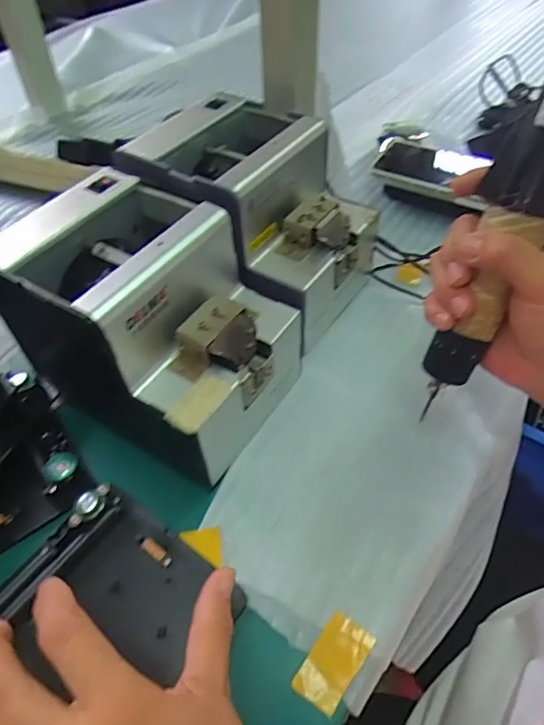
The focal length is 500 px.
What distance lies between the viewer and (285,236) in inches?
15.96

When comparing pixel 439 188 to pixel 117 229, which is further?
pixel 439 188

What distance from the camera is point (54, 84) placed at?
797mm

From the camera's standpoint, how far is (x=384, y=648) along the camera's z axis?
0.291 meters

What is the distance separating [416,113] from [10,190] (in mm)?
557

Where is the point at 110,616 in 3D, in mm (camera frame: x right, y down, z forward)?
(-99, 157, 310)

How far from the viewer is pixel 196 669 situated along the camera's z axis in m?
0.233

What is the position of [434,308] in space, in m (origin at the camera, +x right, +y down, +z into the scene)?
(0.106, -0.035, 0.326)

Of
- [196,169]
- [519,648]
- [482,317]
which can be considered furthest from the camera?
[196,169]

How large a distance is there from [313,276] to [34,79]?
691 millimetres

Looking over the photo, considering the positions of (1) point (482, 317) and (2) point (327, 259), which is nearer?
(1) point (482, 317)

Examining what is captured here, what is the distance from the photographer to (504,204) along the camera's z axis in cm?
28.3

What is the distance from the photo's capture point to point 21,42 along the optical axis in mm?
731

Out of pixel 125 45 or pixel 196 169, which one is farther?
pixel 125 45

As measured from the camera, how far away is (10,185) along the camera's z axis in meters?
0.636

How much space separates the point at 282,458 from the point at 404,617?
0.424 feet

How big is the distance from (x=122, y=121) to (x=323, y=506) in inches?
27.78

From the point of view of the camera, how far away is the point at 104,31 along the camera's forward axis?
112.7 centimetres

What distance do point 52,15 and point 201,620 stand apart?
2564mm

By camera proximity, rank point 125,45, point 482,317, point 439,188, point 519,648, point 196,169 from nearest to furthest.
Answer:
point 482,317 → point 519,648 → point 196,169 → point 439,188 → point 125,45

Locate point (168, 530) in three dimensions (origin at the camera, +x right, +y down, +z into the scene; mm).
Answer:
(-71, 115, 344)

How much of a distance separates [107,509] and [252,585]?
110 mm

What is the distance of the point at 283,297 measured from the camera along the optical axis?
1.244ft
